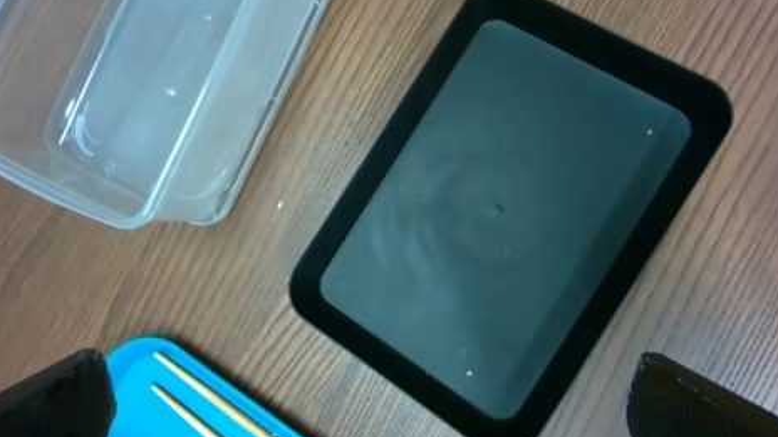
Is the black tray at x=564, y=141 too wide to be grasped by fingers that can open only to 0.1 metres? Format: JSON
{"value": true}

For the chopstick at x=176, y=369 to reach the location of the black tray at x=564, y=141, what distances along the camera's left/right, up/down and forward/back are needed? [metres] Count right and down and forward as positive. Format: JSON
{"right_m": 0.285, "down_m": -0.172, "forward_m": -0.031}

